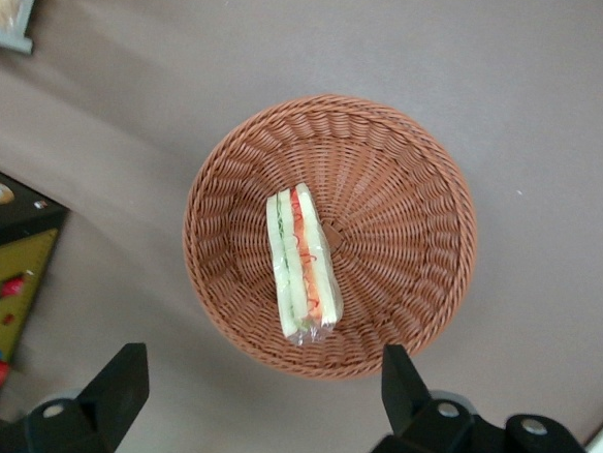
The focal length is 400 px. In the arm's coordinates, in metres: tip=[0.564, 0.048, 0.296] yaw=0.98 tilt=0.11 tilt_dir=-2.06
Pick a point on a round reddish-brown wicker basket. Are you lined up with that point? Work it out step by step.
Round reddish-brown wicker basket: pixel (394, 208)
Where the gripper would land: (308, 236)
Error right in the image ≈ 0.088 m
Error up in the image ≈ 0.018 m
Image right, in the arm's axes = (cos(yaw), sin(yaw)) = (cos(0.98), sin(0.98)) = (0.557, 0.830)
Image up, in the arm's axes = (-sin(yaw), cos(yaw)) = (-0.830, 0.557)
Move = error right × image right + error up × image up = 0.088 × (0.557, 0.830) + 0.018 × (-0.830, 0.557) = (0.034, 0.083) m
New position = tip + move = (0.564, 0.048) + (0.034, 0.083) = (0.598, 0.131) m
Distance to move = √(0.034² + 0.083²) = 0.090 m
Lined up (within 0.02 m)? 0.090 ≥ 0.02, so no
